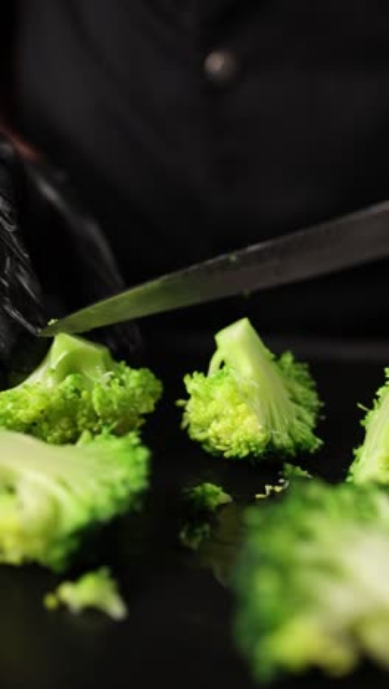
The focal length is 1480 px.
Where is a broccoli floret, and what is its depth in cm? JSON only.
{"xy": [251, 399], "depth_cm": 51.7}
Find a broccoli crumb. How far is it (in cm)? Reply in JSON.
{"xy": [89, 595], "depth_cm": 41.4}
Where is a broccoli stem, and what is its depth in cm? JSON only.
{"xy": [254, 371], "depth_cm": 52.3}
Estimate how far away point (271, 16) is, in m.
0.691
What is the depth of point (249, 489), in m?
0.498
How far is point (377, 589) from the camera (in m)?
0.378
